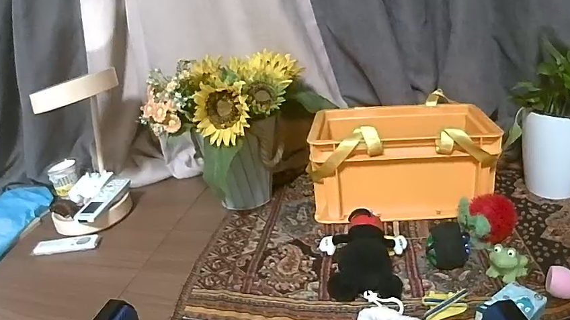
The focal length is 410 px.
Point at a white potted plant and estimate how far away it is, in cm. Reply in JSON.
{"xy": [557, 149], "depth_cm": 60.9}
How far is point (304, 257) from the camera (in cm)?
58.1
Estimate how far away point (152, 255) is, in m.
0.62
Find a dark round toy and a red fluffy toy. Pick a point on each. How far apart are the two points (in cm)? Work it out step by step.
Dark round toy: pixel (448, 245), depth ≈ 49.4 cm
Red fluffy toy: pixel (493, 215), depth ≈ 53.7 cm
Offset in the image plane ≈ 9.0 cm
Depth offset = 53.7 − 49.4 = 4.3 cm
Total distance = √(offset in the image plane² + depth offset²) = √(9.0² + 4.3²) = 10.0 cm
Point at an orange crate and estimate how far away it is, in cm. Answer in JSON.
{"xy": [406, 166], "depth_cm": 60.3}
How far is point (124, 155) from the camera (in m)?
0.91
